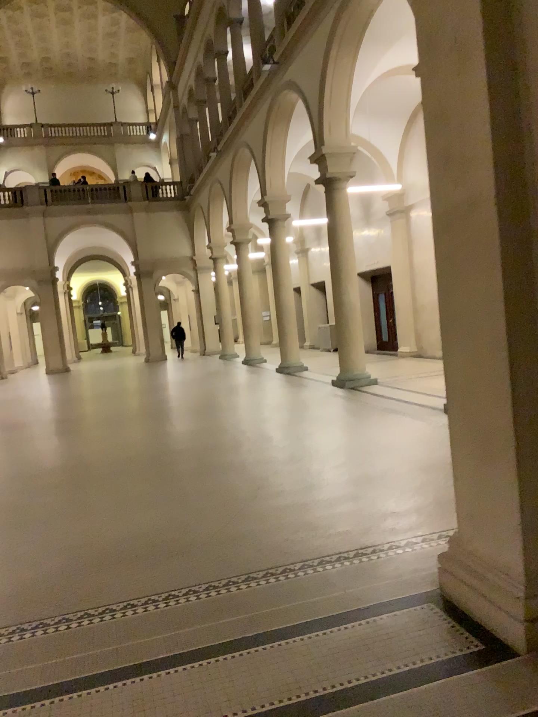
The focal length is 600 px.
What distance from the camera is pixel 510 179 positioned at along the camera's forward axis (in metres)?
2.66

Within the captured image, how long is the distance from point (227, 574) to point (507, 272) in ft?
8.16

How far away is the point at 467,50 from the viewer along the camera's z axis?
2.70m

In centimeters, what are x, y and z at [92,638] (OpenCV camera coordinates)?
(-93, 153, 316)

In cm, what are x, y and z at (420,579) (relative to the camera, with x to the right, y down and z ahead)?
(88, 132, 342)

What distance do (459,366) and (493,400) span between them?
30cm

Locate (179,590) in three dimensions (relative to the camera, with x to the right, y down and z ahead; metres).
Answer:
(-0.54, 1.47, 3.64)

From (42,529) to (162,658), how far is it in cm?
237

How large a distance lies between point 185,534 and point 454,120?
3375 mm

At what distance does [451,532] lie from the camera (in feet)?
12.0

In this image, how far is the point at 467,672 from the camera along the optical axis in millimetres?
2576

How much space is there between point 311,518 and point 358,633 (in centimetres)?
166

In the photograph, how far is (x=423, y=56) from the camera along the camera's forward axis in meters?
3.12

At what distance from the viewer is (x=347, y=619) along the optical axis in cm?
309

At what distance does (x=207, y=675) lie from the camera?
2.73 meters

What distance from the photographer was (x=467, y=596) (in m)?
3.02

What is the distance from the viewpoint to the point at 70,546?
450cm

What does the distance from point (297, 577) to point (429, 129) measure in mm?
2675
